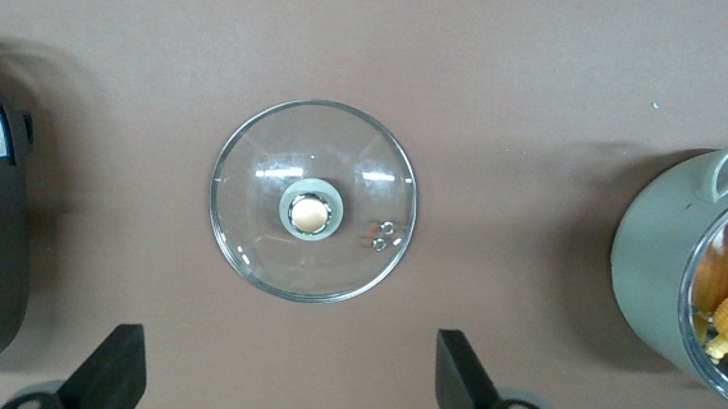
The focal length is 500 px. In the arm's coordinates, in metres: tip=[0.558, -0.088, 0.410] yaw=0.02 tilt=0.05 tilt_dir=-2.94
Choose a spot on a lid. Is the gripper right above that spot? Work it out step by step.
Lid: at (311, 200)
Going straight down, the gripper lands at: (330, 192)
Gap right in the image ≈ -0.019 m
Gap up in the image ≈ -0.006 m
Image right, in the arm's axes = (cos(yaw), sin(yaw)) = (cos(0.02), sin(0.02)) = (1.000, 0.020)
Image up, in the arm's axes = (-sin(yaw), cos(yaw)) = (-0.020, 1.000)
Move = gap right × image right + gap up × image up = -0.019 × (1.000, 0.020) + (-0.006) × (-0.020, 1.000) = (-0.019, -0.006) m
Goal = tip + move = (0.558, -0.088) + (-0.019, -0.006) = (0.539, -0.094) m
Length of the move = √((-0.019)² + (-0.006)²) = 0.01992 m
Lined up (within 0.02 m)? 0.01992 < 0.02, so yes
